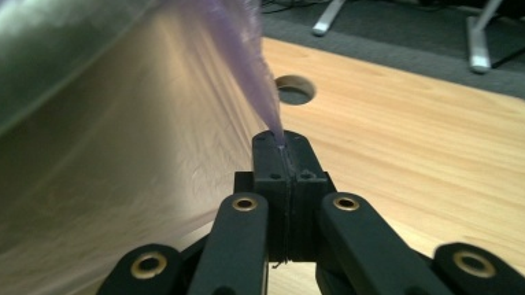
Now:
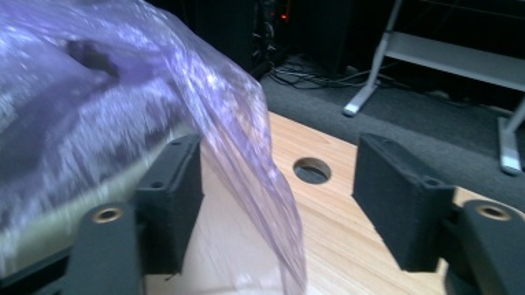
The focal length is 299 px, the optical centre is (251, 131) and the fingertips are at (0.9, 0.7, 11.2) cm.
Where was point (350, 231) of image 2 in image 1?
[345, 151]
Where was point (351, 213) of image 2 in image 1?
[344, 130]
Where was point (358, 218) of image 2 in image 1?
[353, 135]
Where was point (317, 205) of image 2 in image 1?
[303, 128]
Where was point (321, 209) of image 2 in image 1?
[309, 132]
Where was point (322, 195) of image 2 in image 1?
[309, 116]
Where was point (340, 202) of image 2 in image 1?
[330, 120]
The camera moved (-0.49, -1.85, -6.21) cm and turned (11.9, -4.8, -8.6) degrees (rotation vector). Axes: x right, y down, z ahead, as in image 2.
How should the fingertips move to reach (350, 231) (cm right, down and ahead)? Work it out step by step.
In image 1: (345, 151)
Lens distortion: small
Without the rotation = (345, 151) rotated by (-11.9, 4.8, 8.6) degrees = (369, 234)
Disparity in x = 369 - 350 = 19 px
Pixels from centre = 369 - 251 = 118 px
Depth = (focal length * move right - pixels from centre * move ahead) / disparity = (299 * (-0.49) - 118 * (-6.21)) / 19 = (-146.51 - (-732.78)) / 19 = 586.27 / 19 = 30.9 cm
Right of the camera = (x - centre x) * depth / focal length = (350 - 251) * 30.9 / 299 = 10.2 cm
Down from the camera = (y - centre y) * depth / focal length = (231 - 131) * 30.9 / 299 = 10.3 cm
From the fingertips = (right, down, depth) - fingertips = (10.2, 10.3, 30.9) - (0.9, 0.7, 11.2) = (9.3, 9.6, 19.7) cm
If I closed now, would that point be between the fingertips? no
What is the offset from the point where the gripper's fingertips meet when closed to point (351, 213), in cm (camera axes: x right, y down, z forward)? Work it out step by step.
In image 1: (344, 130)
Lens distortion: small
Without the rotation = (344, 130) rotated by (-11.9, 4.8, 8.6) degrees = (369, 211)
Disparity in x = 369 - 351 = 18 px
Pixels from centre = 369 - 251 = 118 px
Depth = (focal length * move right - pixels from centre * move ahead) / disparity = (299 * (-0.49) - 118 * (-6.21)) / 18 = (-146.51 - (-732.78)) / 18 = 586.27 / 18 = 32.6 cm
Right of the camera = (x - centre x) * depth / focal length = (351 - 251) * 32.6 / 299 = 10.9 cm
Down from the camera = (y - centre y) * depth / focal length = (213 - 131) * 32.6 / 299 = 8.9 cm
From the fingertips = (right, down, depth) - fingertips = (10.9, 8.9, 32.6) - (0.9, 0.7, 11.2) = (10.0, 8.2, 21.4) cm
If I closed now, would that point be between the fingertips? no
